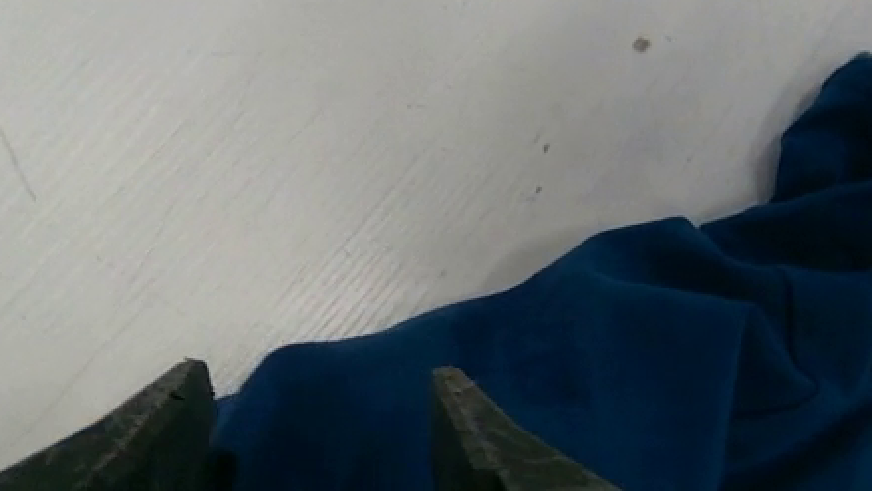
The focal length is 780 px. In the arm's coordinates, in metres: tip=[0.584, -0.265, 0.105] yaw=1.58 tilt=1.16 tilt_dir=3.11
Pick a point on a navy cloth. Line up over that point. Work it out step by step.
Navy cloth: at (793, 346)
Spot straight below the gripper: (304, 415)
Error right in the image ≈ 0.142 m
Error up in the image ≈ 0.024 m
Image right, in the arm's axes = (cos(yaw), sin(yaw)) = (cos(1.58), sin(1.58)) = (-0.009, 1.000)
Image up, in the arm's axes = (-sin(yaw), cos(yaw)) = (-1.000, -0.009)
Move = error right × image right + error up × image up = 0.142 × (-0.009, 1.000) + 0.024 × (-1.000, -0.009) = (-0.025, 0.142) m
New position = tip + move = (0.584, -0.265) + (-0.025, 0.142) = (0.559, -0.123) m
Distance to move = √((-0.025)² + 0.142²) = 0.144 m
Lined up before moving (within 0.02 m)? 0.144 ≥ 0.02, so no
